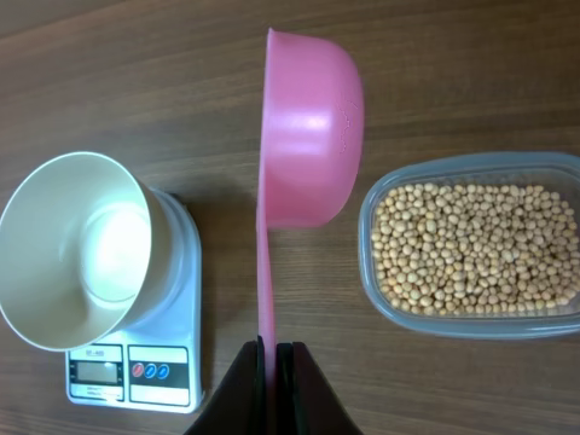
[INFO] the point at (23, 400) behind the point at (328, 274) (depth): 6.7cm
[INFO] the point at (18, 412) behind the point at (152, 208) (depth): 11.2cm
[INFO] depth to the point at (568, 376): 29.4cm
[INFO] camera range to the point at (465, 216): 28.9cm
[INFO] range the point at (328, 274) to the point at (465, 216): 12.7cm
